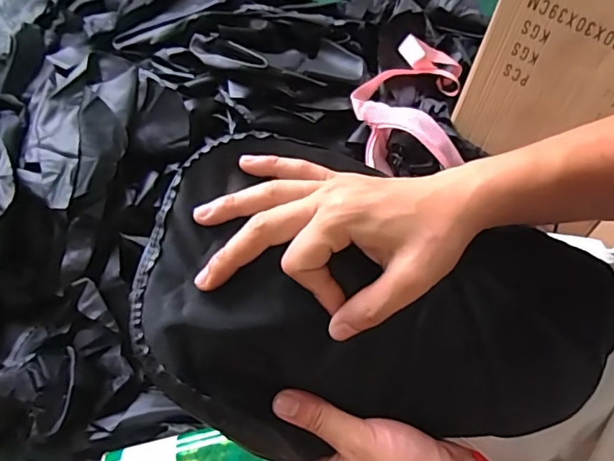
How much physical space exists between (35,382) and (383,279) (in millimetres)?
630

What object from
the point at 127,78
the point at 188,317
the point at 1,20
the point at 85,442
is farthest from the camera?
the point at 1,20

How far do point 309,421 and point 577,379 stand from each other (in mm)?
187

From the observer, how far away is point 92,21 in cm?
99.7

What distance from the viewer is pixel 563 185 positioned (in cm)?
32.8

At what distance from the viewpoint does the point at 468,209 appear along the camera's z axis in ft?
1.013

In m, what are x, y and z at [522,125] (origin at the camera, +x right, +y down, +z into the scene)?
(0.327, -0.159, 0.771)

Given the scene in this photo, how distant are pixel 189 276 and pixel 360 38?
2.409 feet

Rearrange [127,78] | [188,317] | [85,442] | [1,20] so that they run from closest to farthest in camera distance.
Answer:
[188,317] → [85,442] → [127,78] → [1,20]

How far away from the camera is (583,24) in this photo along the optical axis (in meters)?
0.642

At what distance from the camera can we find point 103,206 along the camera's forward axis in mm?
792

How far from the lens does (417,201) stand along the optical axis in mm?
309

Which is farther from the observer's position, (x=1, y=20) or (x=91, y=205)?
(x=1, y=20)

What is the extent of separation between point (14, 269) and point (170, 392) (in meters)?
0.584

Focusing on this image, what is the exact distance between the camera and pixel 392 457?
32.2cm

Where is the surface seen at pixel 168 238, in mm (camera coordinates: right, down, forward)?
(-90, 5, 345)

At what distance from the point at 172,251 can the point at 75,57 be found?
0.724 metres

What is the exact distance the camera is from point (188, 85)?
831 millimetres

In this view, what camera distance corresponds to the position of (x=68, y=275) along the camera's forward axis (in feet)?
2.622

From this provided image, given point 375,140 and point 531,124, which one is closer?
point 531,124

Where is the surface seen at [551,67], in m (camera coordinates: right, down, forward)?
(0.337, -0.225, 0.700)

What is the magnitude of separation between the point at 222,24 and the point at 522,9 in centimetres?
44.5

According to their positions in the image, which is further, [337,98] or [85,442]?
[337,98]
